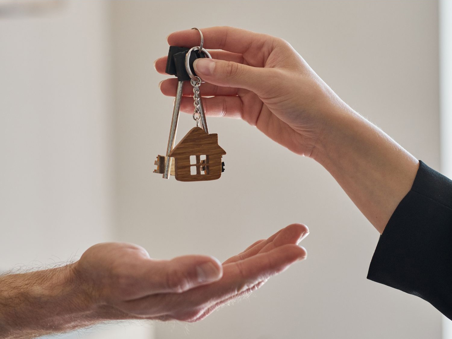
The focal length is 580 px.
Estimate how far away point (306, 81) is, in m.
0.425
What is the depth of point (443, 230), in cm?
40.4
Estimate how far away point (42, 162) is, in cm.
55.4
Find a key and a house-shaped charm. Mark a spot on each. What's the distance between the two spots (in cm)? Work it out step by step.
Key: at (172, 71), depth ≈ 43.0 cm
House-shaped charm: at (198, 157), depth ≈ 41.8 cm
Gap across the image ≈ 6.6 cm
Depth gap = 43.0 − 41.8 = 1.2 cm
Straight-line distance = √(gap across the image² + depth gap²) = √(6.6² + 1.2²) = 6.7 cm
